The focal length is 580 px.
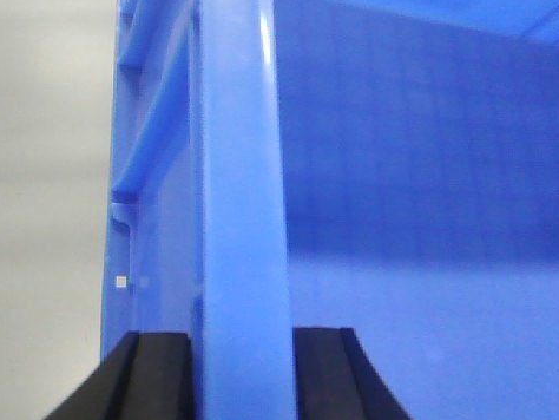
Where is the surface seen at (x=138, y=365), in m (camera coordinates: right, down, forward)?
(-0.024, 0.026, 0.096)

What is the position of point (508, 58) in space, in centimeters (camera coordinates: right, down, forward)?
(14.5, -9.7, 38.4)

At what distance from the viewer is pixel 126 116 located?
12.75 inches

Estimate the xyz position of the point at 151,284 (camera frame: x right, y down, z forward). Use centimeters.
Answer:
(-5.3, 3.1, 23.9)

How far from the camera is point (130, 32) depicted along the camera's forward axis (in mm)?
274

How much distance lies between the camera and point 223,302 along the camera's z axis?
0.097 meters

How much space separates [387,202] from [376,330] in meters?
0.071

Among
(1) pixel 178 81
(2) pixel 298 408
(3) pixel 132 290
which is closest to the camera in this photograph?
(2) pixel 298 408

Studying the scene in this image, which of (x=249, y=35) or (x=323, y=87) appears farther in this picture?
(x=323, y=87)

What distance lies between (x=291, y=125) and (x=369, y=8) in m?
0.093

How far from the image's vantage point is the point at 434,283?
1.038 feet

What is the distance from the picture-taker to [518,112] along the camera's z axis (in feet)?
1.237

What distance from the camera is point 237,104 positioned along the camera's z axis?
0.114 metres

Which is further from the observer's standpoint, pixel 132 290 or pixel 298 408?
pixel 132 290

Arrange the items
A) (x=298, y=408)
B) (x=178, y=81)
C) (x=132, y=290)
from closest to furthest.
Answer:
(x=298, y=408)
(x=178, y=81)
(x=132, y=290)

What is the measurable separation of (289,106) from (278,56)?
0.094 feet

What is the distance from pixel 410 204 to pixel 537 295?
0.281 feet

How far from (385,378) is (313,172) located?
109 mm

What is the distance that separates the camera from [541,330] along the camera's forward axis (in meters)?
0.328

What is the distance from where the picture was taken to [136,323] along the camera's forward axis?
275mm

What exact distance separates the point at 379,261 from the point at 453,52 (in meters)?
0.148

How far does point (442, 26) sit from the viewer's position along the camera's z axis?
0.367 metres

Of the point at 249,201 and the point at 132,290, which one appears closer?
the point at 249,201
